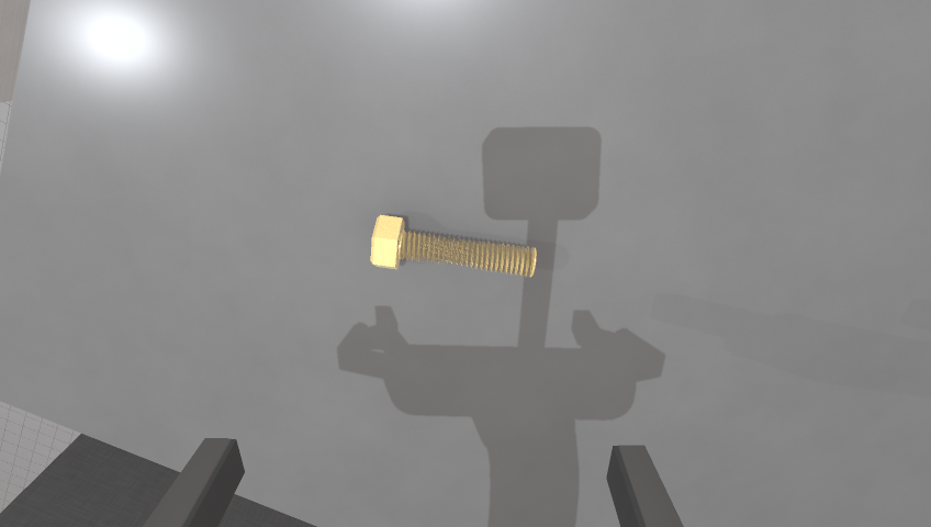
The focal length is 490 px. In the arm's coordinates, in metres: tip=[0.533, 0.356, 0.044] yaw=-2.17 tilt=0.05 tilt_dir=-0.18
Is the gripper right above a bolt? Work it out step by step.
Bolt: pixel (415, 247)
Spot straight below the gripper: (451, 260)
Gap right in the picture ≈ -0.018 m
Gap up in the picture ≈ 0.006 m
Picture right, in the arm's axes = (cos(yaw), sin(yaw)) = (cos(-2.17), sin(-2.17)) = (-0.564, -0.826)
Picture up, in the arm's axes = (-sin(yaw), cos(yaw)) = (0.826, -0.564)
Move = gap right × picture right + gap up × picture up = -0.018 × (-0.564, -0.826) + 0.006 × (0.826, -0.564) = (0.015, 0.011) m
Target = tip + move = (0.533, 0.356) + (0.015, 0.011) = (0.548, 0.367) m
Distance to move = √(0.015² + 0.011²) = 0.019 m
Lined up (within 0.02 m)? 0.019 < 0.02, so yes
